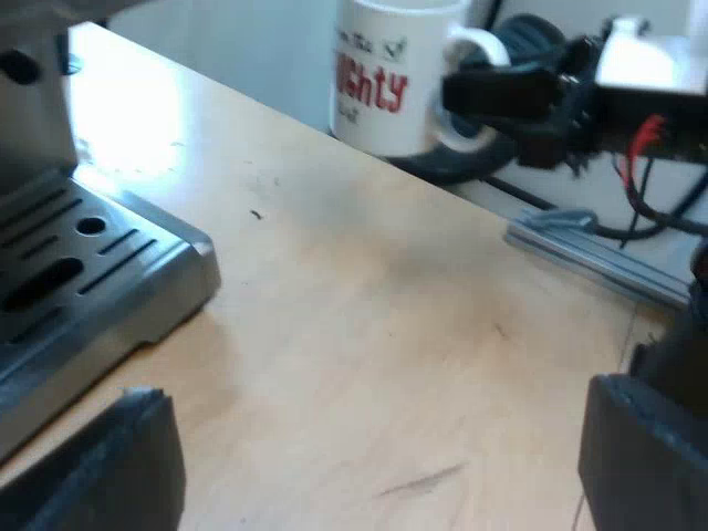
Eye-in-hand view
How far from the camera would you say pixel <262, 151> is in cm? Return JSON. -> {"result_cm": 65.1}
Which is the more distant of pixel <235, 370> and pixel <230, 220>? Return JSON. -> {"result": "pixel <230, 220>"}
Would pixel <337, 86> be more than 77 centimetres from the camera in this shot? Return JSON. -> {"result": false}
Pixel <68, 392> and pixel <177, 132>: which of them is farther from the lens? Return JSON. -> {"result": "pixel <177, 132>"}
Kindly provide the distance between pixel <158, 184> and pixel <177, 132>. Report lengths in cm. Return JSON. -> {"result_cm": 8.5}
